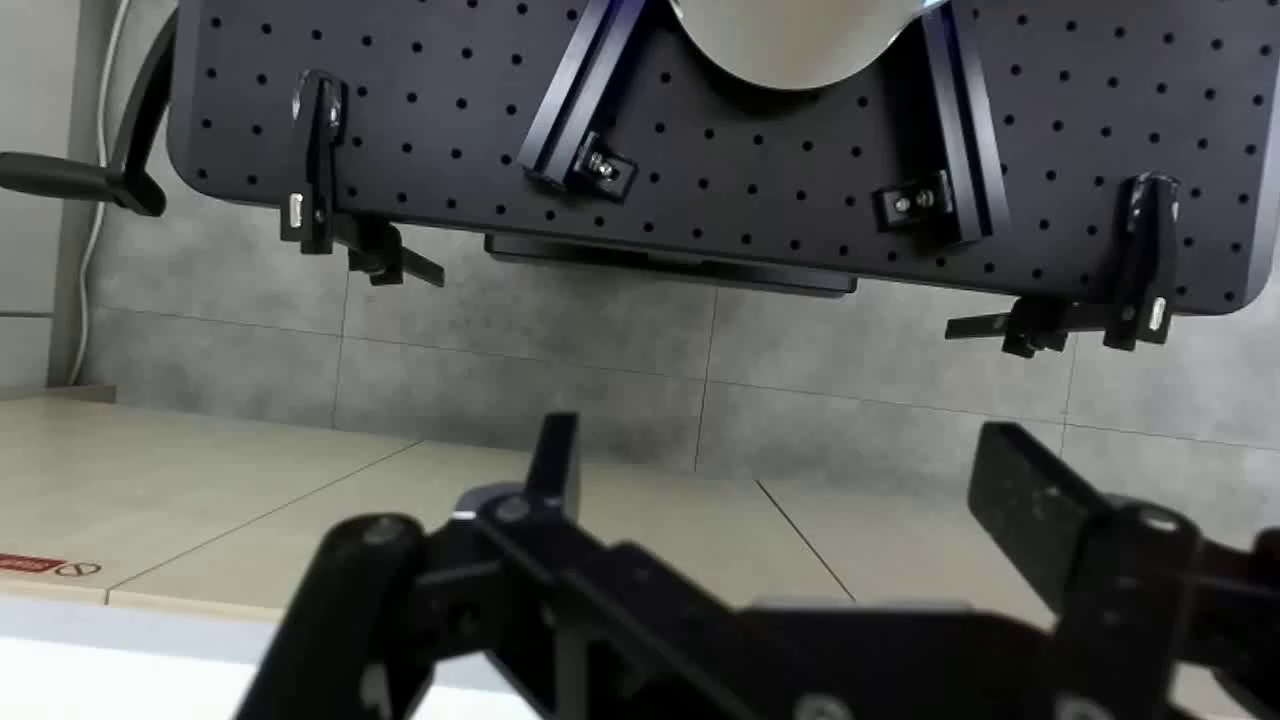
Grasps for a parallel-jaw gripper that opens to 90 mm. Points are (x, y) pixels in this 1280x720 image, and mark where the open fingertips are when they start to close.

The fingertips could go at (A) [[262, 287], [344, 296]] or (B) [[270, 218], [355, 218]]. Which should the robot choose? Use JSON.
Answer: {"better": "B", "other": "misses"}

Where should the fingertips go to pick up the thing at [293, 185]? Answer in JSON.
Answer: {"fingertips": [[282, 161], [353, 164]]}

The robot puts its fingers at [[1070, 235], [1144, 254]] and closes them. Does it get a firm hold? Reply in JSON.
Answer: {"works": false, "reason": "finger_hits_object"}

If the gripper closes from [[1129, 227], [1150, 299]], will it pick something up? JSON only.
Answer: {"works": false, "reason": "too_narrow"}

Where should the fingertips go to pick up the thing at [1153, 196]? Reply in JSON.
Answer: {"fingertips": [[1099, 261], [1179, 277]]}

